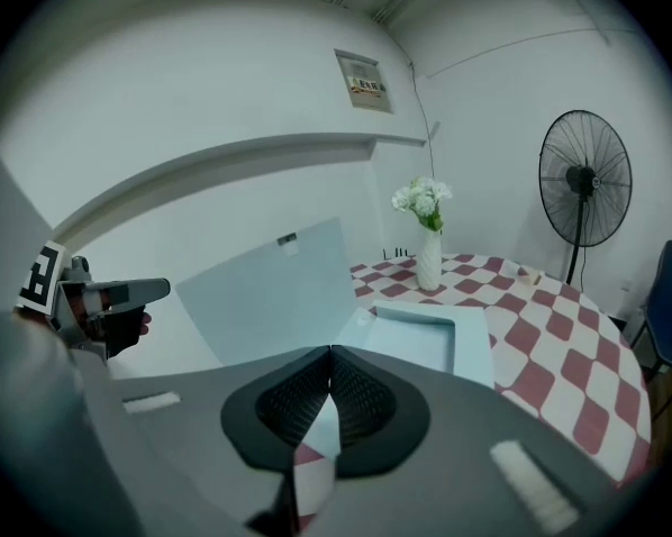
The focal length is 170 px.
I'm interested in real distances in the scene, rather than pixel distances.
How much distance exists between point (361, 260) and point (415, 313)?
3.357 ft

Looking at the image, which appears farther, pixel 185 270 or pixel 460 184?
pixel 460 184

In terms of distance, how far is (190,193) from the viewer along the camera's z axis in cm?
68.8

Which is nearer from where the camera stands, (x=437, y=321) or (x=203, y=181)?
(x=437, y=321)

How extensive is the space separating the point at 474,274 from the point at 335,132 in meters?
1.009

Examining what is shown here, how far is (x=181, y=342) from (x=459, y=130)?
100.40 inches

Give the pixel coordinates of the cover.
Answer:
[274,290]

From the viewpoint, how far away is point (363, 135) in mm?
963

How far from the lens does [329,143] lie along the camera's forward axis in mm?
990

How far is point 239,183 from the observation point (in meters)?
0.807

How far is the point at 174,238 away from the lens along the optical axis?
695mm

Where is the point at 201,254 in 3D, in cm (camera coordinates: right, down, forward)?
(-73.5, -7.3, 78.6)

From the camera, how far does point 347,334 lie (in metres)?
0.387

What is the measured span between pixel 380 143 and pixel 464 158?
75.5 centimetres

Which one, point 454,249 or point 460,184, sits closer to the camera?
point 460,184

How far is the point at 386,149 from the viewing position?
1.102 meters

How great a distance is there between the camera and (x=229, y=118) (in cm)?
56.6

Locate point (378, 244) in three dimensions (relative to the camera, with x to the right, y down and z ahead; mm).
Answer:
(348, -199, 1377)
